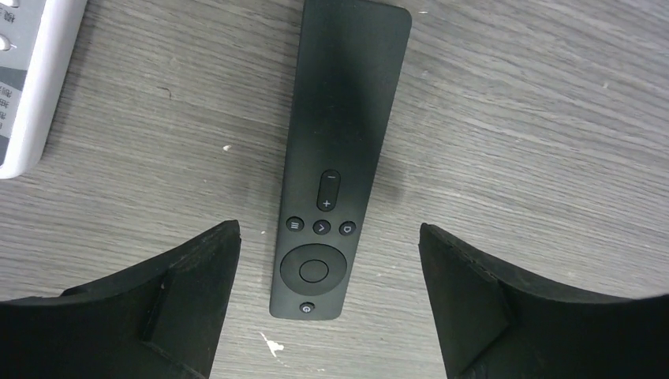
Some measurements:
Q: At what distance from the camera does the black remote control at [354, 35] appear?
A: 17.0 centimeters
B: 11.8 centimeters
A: B
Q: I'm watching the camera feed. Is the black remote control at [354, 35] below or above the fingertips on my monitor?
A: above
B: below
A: A
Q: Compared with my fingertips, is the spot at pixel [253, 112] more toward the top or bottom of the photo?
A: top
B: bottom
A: A
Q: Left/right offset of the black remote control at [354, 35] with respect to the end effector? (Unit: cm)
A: right 1.0 centimeters
